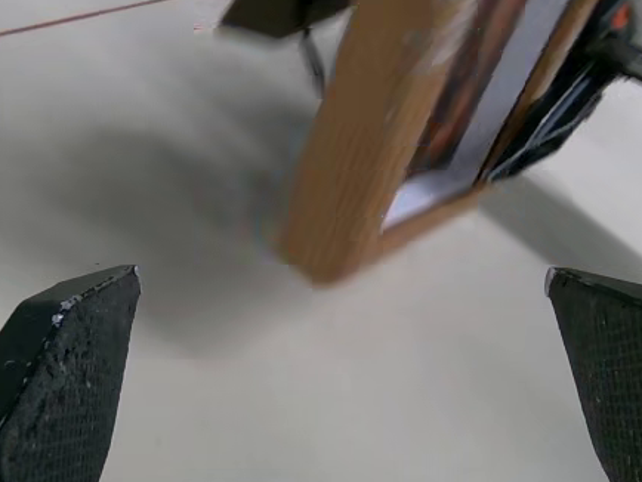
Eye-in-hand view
1. Compare the spot at pixel (496,237) with the spot at pixel (459,158): which one is closer to the camera?
spot at pixel (459,158)
2. Estimate depth: the spot at pixel (503,164). Report lengths in cm. Digits only.
22.1
3. What is the depth value of the spot at pixel (561,132)? Report lengths in cm. Digits only.
23.6
4. is the spot at pixel (124,352) further away than 4.1 centimeters from cam
Return a boolean.
true
5. What's the camera depth reading for the spot at pixel (589,315)? Report lengths in cm. Digits only.
9.2
6. Are the camera and the spot at pixel (583,317) separated by more than 5 centimeters? Return a boolean.
true
